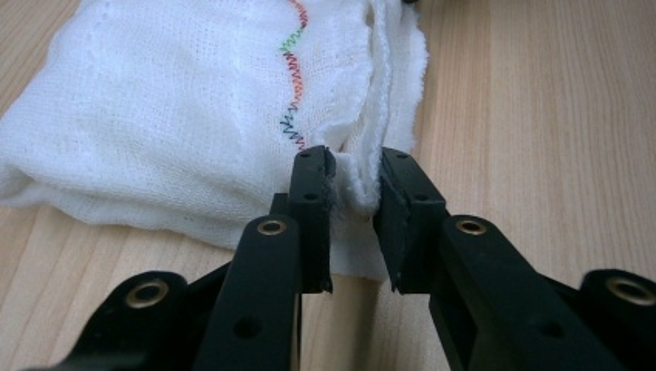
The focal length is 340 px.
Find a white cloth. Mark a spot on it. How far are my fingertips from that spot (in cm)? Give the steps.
Where the fingertips would meet: at (358, 191), depth ≈ 11.2 cm
White cloth: at (178, 98), depth ≈ 10.8 cm
Ahead = object depth − fingertip depth = 10.8 − 11.2 = -0.4 cm
Right of the fingertips ≈ -5.8 cm
Down from the fingertips ≈ -3.0 cm
Distance = √(ahead² + right² + down²) = √((-0.4)² + (-5.8)² + (-3.0)²) = 6.5 cm
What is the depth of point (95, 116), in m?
0.10
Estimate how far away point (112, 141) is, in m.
0.10
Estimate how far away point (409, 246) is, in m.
0.08
